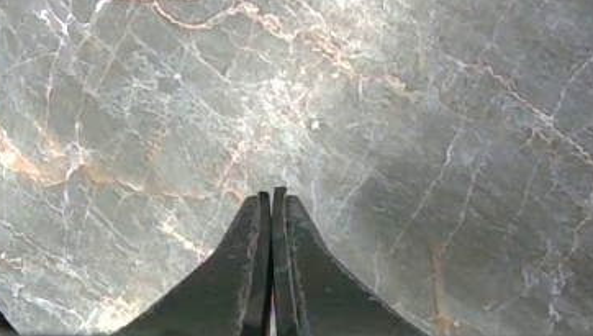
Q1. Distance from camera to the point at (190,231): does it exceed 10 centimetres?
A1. Yes.

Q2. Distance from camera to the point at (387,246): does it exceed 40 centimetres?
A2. No.

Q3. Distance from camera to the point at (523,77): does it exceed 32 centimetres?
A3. No.

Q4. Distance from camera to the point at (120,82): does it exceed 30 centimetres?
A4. No.

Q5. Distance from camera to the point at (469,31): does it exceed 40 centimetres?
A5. No.

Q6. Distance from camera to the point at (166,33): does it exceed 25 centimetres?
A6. No.

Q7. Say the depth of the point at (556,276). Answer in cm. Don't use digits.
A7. Sixteen centimetres.

